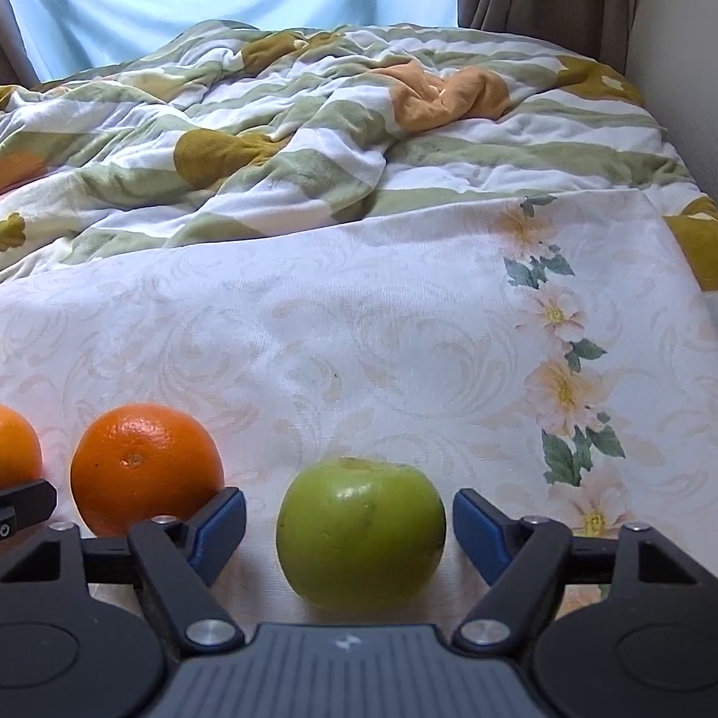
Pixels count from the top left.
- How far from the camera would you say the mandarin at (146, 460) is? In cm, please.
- 13.9 cm
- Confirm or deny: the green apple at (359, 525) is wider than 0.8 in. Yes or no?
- yes
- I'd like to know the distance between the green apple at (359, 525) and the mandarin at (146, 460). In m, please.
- 0.074 m
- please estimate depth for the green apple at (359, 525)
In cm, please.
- 11.0 cm
